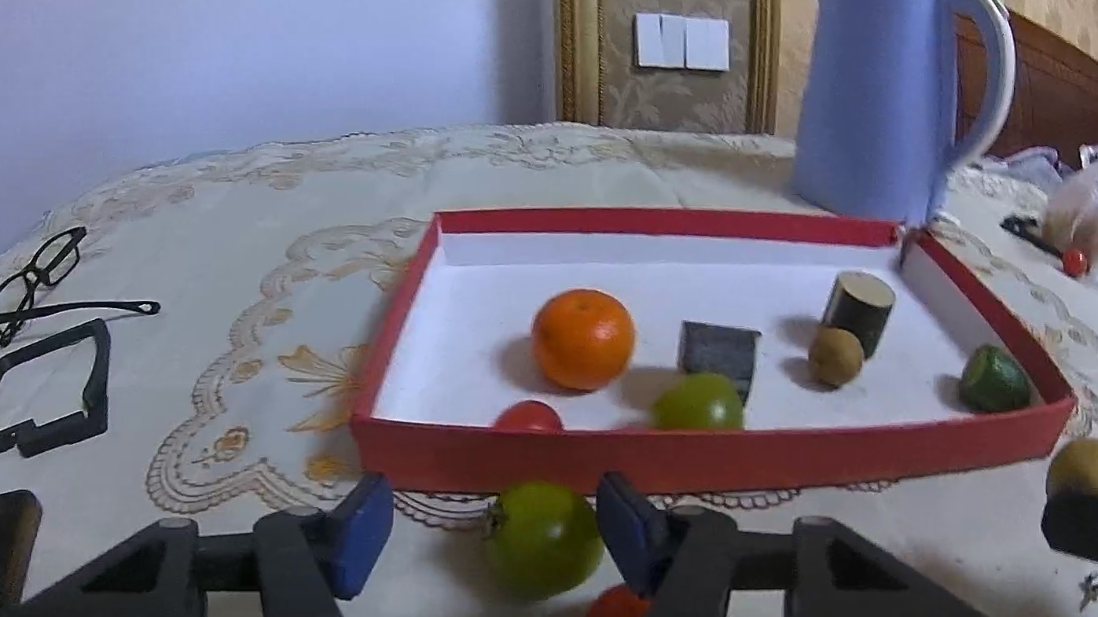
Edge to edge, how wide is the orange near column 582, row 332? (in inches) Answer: About 1.7 inches.
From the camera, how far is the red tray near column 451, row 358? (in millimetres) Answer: About 273 millimetres.
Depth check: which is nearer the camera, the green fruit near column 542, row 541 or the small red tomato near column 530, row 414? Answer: The green fruit.
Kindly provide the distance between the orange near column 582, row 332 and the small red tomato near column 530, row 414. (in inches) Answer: About 1.9 inches.
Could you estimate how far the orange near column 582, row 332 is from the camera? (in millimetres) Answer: About 232 millimetres.
